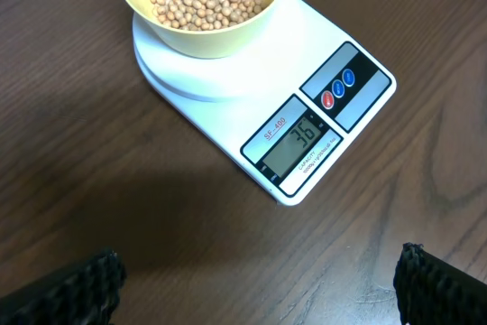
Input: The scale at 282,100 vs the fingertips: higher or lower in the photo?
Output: Higher
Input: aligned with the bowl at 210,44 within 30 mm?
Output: No
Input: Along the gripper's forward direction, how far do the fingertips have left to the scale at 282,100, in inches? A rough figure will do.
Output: About 7 in
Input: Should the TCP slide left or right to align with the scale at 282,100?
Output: Right
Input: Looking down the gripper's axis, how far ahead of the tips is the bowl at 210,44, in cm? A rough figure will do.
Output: About 16 cm
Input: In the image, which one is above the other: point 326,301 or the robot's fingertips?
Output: The robot's fingertips
